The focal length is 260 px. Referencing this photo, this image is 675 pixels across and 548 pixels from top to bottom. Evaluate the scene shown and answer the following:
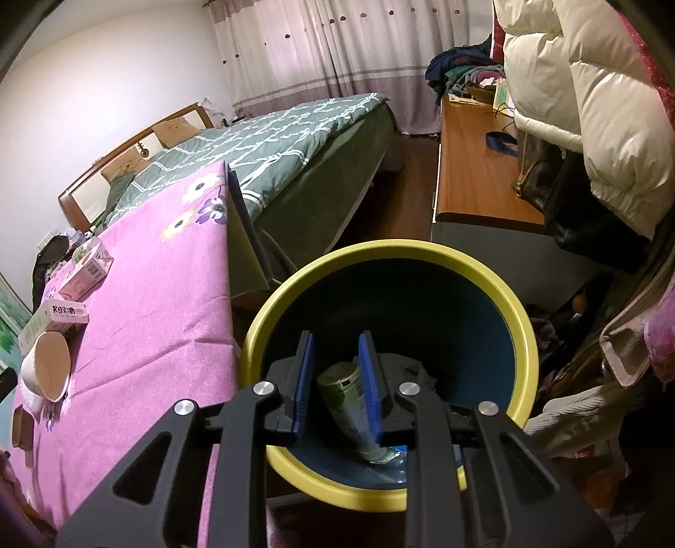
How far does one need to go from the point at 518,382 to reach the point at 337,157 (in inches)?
42.29

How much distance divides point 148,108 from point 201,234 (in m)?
2.877

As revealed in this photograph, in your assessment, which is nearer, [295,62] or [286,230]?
[286,230]

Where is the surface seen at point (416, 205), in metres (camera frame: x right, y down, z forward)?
(0.522, -0.447, 1.553)

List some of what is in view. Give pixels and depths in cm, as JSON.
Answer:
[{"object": "bin", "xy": [523, 321], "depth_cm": 15.9}]

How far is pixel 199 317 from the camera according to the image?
0.583 feet

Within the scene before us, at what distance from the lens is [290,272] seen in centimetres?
76.5

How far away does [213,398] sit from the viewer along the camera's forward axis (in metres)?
0.134

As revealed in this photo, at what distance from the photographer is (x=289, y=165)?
819mm

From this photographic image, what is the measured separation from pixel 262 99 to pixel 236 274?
3.083m

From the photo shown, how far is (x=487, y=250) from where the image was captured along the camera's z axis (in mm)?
480

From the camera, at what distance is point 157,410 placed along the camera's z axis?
0.125 metres

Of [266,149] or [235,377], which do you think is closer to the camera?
[235,377]

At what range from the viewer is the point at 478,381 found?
0.701 ft

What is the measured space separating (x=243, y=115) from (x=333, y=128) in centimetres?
257.6

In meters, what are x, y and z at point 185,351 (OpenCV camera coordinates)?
(-0.105, 0.054, 0.156)

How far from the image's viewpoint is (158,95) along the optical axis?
179.1 centimetres
